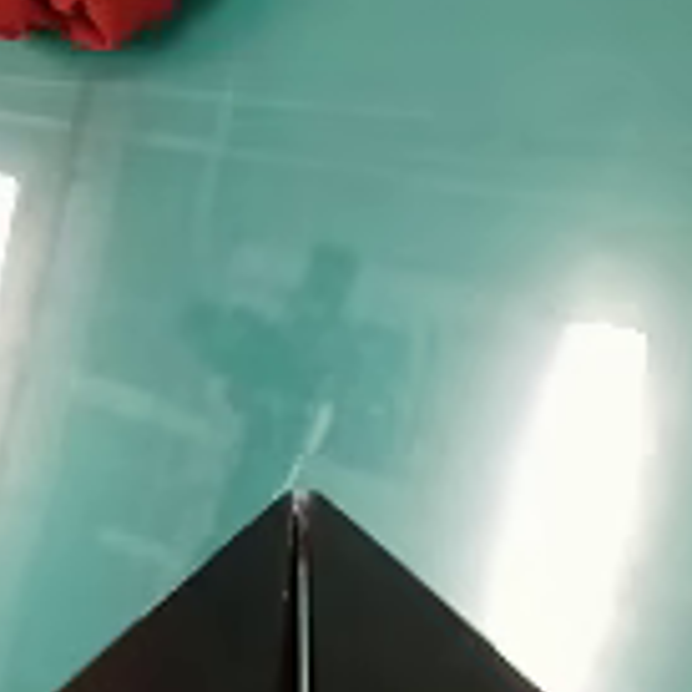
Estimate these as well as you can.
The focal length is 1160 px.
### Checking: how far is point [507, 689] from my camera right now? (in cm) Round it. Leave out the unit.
11

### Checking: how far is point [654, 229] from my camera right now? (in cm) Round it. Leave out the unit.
51

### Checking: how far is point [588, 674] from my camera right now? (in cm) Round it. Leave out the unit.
50

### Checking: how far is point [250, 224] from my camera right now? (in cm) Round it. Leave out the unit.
61

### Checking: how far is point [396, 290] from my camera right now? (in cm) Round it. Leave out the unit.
57

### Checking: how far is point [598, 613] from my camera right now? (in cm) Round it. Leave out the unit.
50

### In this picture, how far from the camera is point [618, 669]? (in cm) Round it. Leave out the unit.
49

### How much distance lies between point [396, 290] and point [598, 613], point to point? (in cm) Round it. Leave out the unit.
18

